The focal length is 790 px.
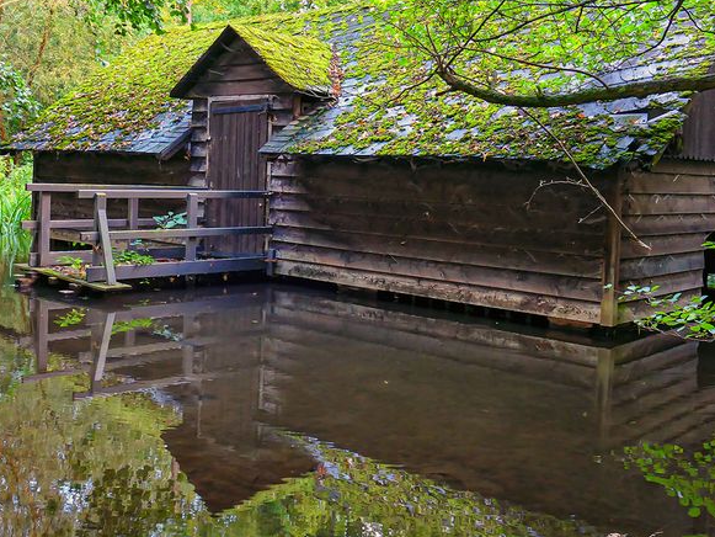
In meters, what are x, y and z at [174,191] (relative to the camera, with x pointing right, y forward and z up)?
(-2.93, 12.43, 1.23)

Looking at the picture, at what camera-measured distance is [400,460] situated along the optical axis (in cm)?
531

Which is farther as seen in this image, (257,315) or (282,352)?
(257,315)

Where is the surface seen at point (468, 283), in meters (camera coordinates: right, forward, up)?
(1.52, 11.27, -0.21)

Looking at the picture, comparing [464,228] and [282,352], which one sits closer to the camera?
[282,352]

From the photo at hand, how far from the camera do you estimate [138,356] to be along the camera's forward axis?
7815mm

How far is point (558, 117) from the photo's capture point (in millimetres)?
10529

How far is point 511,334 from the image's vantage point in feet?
32.7

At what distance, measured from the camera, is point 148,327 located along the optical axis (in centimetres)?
929

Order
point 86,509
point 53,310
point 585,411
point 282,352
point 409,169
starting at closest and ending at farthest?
point 86,509 < point 585,411 < point 282,352 < point 53,310 < point 409,169

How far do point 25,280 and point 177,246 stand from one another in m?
2.58

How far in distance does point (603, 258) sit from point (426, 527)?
6489mm

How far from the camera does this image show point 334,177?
1279 centimetres

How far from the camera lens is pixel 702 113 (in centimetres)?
1083

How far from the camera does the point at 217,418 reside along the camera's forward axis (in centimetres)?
596

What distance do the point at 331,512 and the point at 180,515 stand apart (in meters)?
0.82

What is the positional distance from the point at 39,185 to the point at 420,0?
21.7ft

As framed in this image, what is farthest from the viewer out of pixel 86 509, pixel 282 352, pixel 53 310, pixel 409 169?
pixel 409 169

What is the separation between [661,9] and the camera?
8.99 m

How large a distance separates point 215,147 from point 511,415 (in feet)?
30.6

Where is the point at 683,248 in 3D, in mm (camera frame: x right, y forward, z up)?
(4498, 11582, 295)

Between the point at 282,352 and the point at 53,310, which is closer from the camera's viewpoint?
the point at 282,352

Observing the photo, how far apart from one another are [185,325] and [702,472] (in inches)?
232
